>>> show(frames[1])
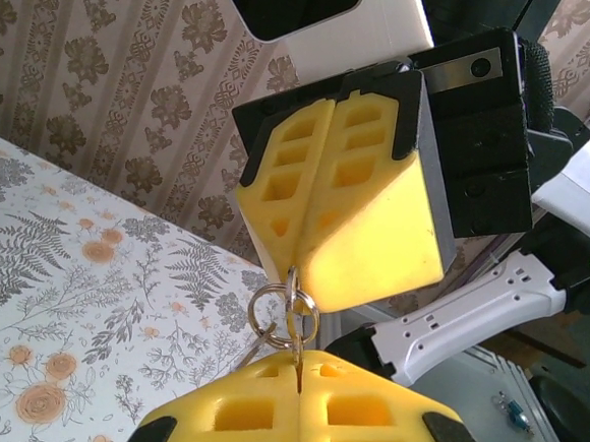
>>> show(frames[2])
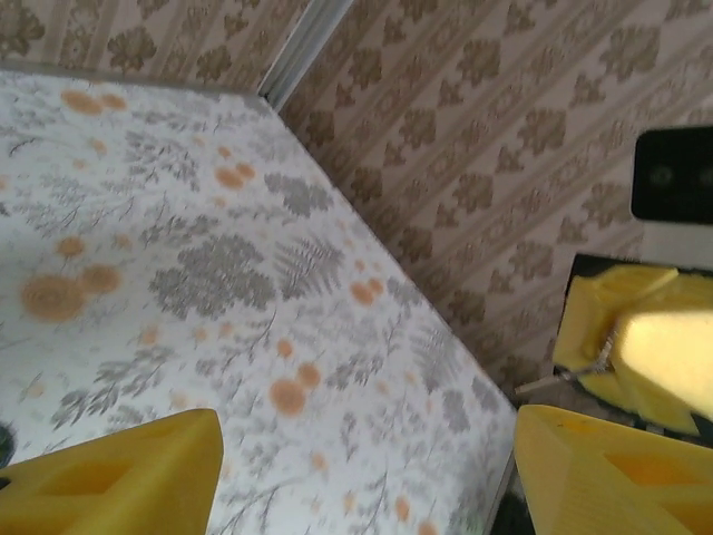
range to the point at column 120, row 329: 376mm.
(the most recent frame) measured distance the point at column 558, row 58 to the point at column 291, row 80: 446mm.
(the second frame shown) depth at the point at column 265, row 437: 400mm.
